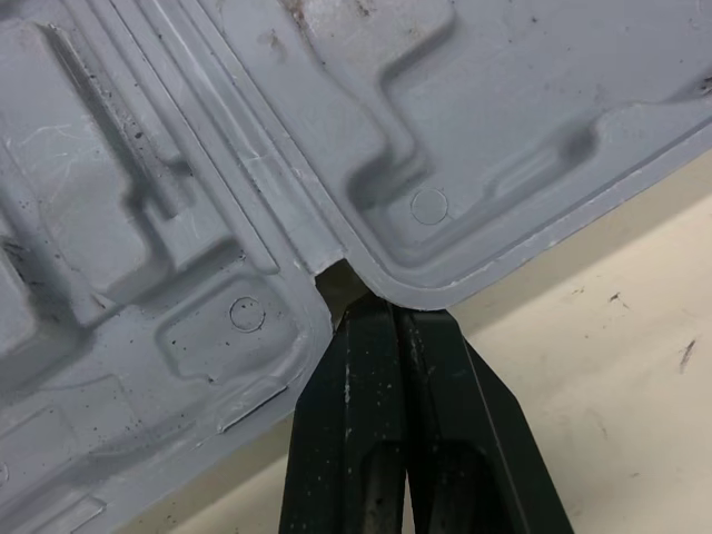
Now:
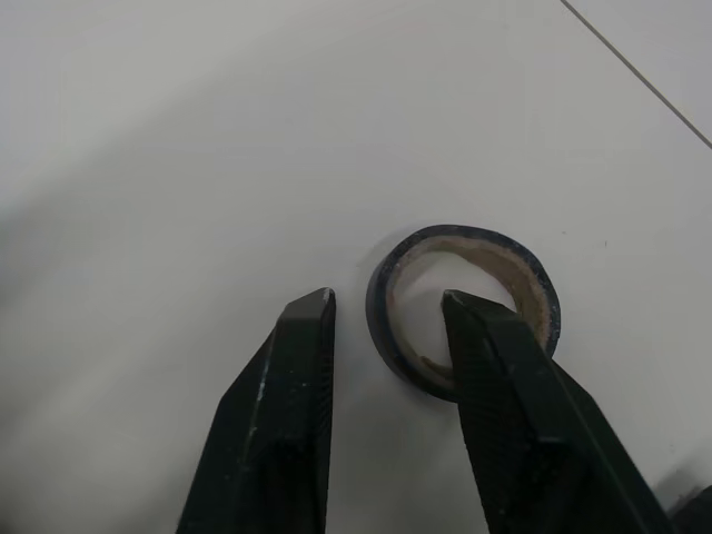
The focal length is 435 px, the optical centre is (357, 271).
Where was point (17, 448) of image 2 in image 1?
out of view
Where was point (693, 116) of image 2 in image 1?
out of view
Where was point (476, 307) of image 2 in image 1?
on the gripper
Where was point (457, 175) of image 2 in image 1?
out of view
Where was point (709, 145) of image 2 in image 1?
out of view
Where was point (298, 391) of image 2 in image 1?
on the gripper
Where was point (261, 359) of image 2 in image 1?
on the gripper
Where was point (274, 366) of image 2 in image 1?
on the gripper
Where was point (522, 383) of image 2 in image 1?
on the gripper
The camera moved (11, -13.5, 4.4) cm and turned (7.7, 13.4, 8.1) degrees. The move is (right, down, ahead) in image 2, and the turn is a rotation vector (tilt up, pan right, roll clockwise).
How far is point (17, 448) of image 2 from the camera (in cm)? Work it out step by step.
Same point in image 1: out of view, so can't triangulate
Depth ~ 8.5 cm
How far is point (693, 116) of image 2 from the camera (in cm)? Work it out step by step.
Same point in image 1: out of view, so can't triangulate
Depth ~ 13.7 cm
